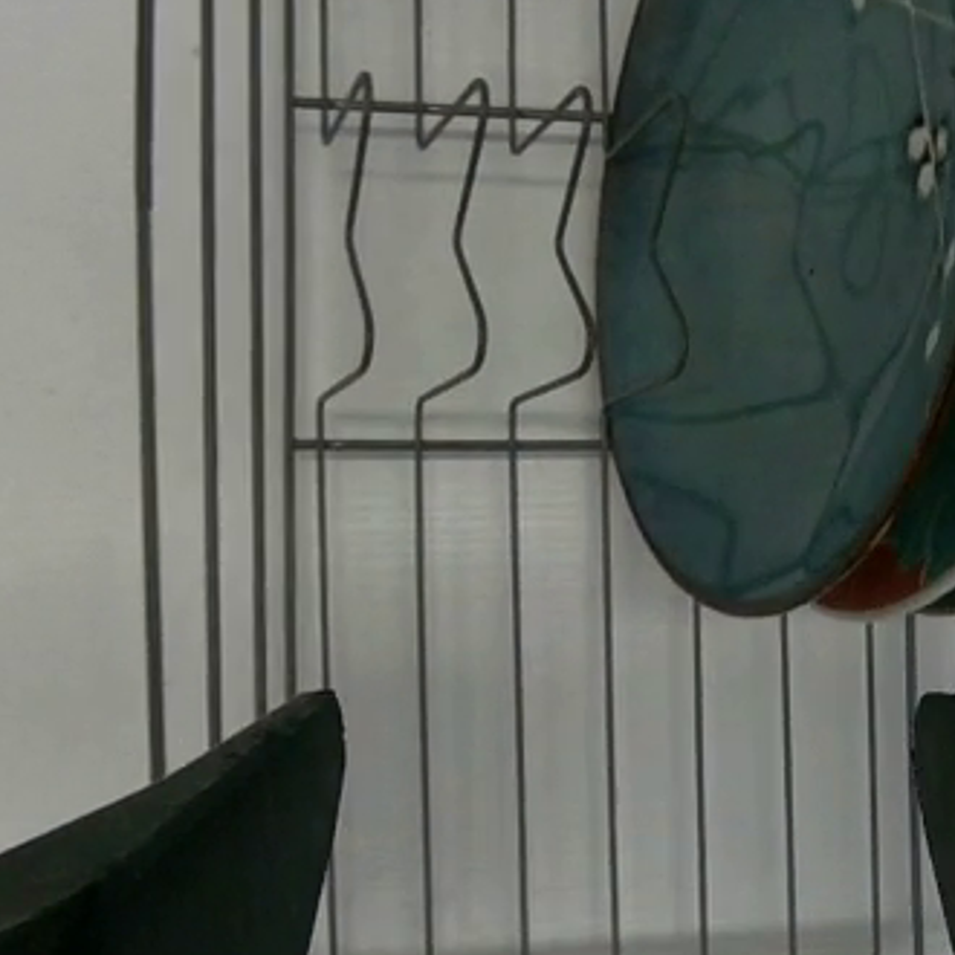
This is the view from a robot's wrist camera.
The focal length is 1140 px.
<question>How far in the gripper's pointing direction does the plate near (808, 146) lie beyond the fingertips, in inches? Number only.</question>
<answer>6.8</answer>
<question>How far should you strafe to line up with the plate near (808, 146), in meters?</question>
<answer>right by 0.045</answer>
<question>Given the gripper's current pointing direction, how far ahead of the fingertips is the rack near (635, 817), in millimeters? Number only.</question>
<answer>110</answer>
